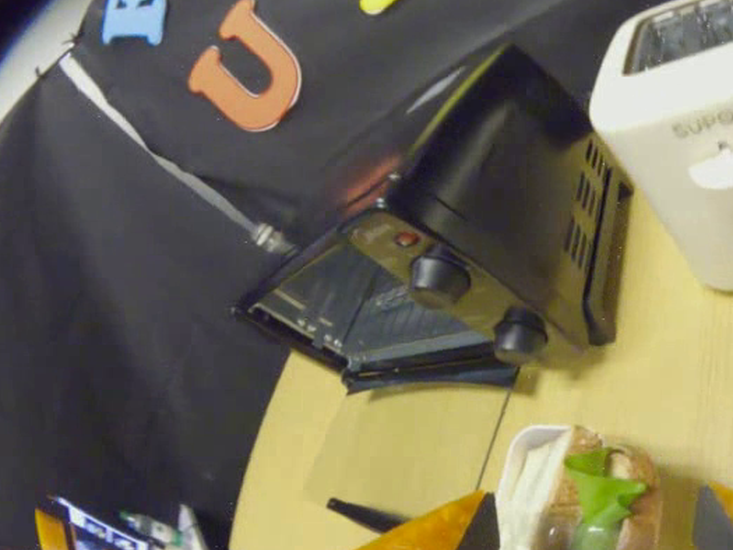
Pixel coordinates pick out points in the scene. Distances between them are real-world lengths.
What's the as-the-crow-flies distance from the spot at pixel column 232, row 260 to the spot at pixel column 487, row 272? No need to be exact. Answer: roughly 91 cm
In this image, which is closer: the spot at pixel column 487, row 272 or the spot at pixel column 232, row 260? Answer: The spot at pixel column 487, row 272 is closest.
is the spot at pixel column 465, row 281 further away than 33 cm from cam Answer: no
What depth does the camera see the spot at pixel column 468, row 316 at? No need to be exact. Answer: 26 cm, roughly.
